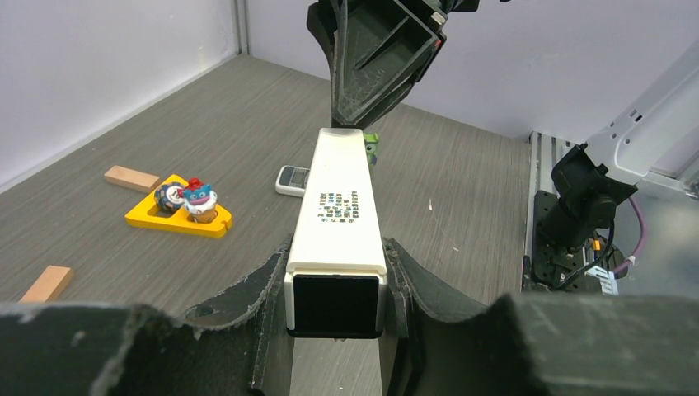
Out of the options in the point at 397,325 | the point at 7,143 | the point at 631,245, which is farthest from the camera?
the point at 631,245

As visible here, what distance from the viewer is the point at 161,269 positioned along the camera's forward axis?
0.44m

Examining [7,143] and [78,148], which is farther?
[78,148]

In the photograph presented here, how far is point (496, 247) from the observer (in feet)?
1.73

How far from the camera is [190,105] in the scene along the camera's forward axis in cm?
69.4

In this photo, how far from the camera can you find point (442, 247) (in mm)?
515

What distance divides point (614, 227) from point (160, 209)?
0.69 m

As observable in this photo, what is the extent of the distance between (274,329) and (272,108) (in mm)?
682

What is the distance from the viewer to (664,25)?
57.8cm

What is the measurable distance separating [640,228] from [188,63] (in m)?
0.93

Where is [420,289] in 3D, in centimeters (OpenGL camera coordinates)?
(1.7, -2.2, -8.6)

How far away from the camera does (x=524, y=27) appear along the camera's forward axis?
651 mm

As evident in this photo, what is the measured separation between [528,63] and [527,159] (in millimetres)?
186

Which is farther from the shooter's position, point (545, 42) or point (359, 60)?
point (545, 42)

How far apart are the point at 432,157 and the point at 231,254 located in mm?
398

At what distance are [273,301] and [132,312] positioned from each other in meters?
0.05

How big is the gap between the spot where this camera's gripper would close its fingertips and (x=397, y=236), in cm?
38.0

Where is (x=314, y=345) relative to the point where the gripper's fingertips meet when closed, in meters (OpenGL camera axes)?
(-0.036, -0.144, -0.245)

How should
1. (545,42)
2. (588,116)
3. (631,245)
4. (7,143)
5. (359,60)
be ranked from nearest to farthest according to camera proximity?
(359,60) → (7,143) → (631,245) → (545,42) → (588,116)

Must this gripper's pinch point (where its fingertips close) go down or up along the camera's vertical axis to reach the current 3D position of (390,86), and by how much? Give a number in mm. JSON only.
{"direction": "up", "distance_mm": 89}

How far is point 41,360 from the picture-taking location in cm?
3.1

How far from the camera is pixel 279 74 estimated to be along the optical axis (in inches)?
32.35

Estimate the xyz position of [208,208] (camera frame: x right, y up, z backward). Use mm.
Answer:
(-181, -12, -456)

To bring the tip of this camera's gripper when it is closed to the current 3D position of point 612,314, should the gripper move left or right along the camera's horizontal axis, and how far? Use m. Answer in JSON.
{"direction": "right", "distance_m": 0.029}

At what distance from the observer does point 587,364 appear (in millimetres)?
31

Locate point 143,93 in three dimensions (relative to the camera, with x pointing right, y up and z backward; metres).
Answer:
(-0.403, 0.205, -0.689)

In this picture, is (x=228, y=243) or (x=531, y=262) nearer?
(x=228, y=243)
